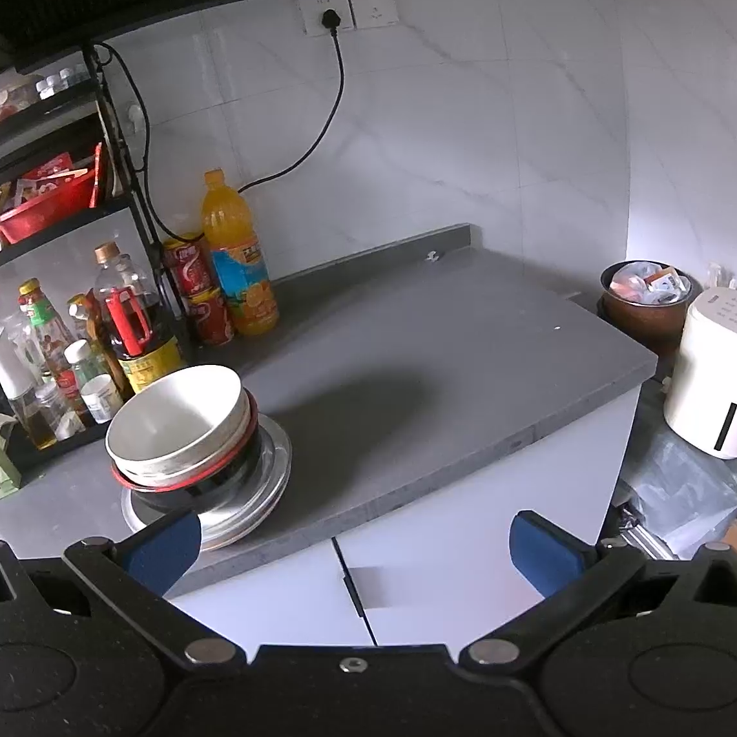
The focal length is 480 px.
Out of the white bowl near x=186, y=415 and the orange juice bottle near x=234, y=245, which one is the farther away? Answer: orange juice bottle
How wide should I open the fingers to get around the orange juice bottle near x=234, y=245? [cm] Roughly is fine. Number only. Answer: 8
